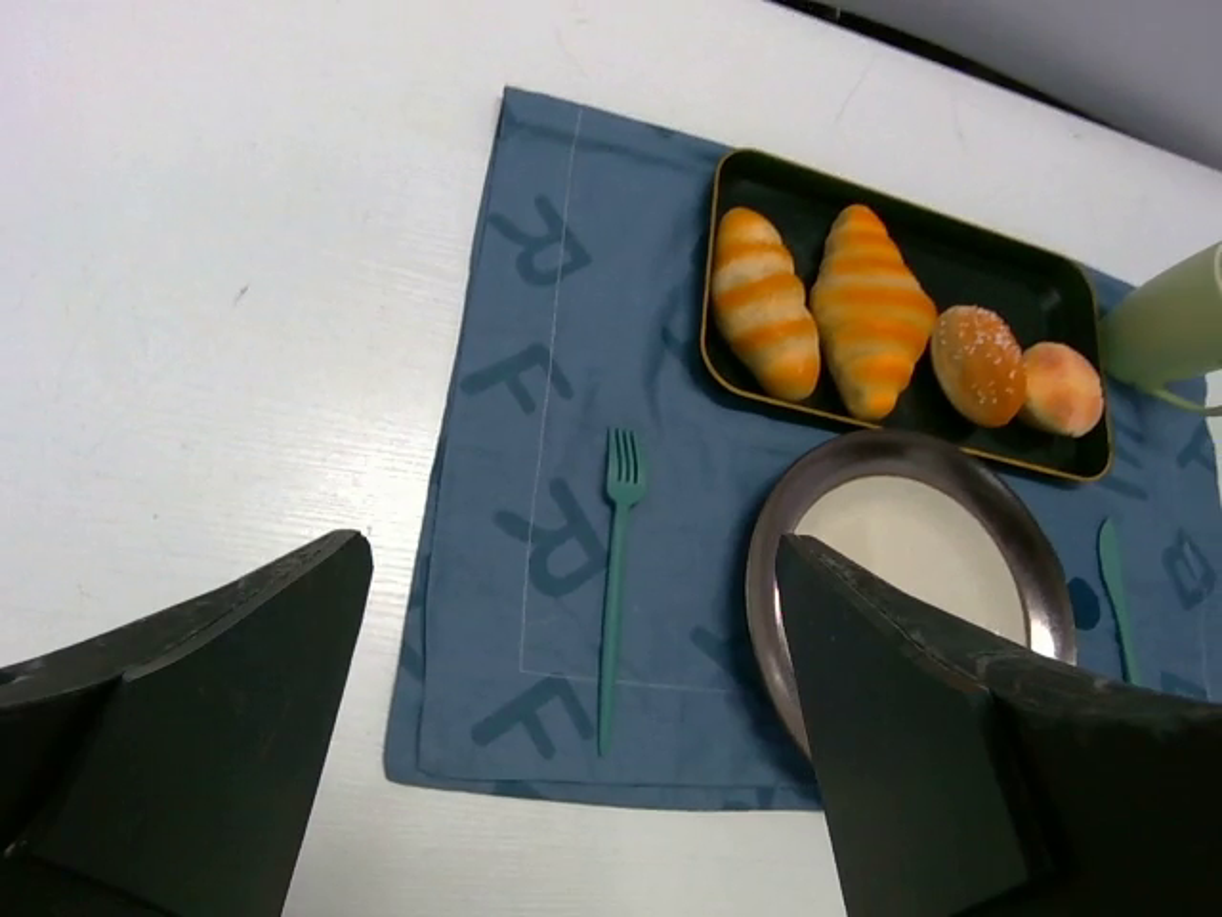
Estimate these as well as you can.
[INFO] depth to the bread near (875,316) (centimeters): 46
[INFO] the bread near (875,316) real width (centimeters): 7
[INFO] length estimate for the bread near (875,316) (centimeters): 12
[INFO] the black tray depth estimate (centimeters): 55
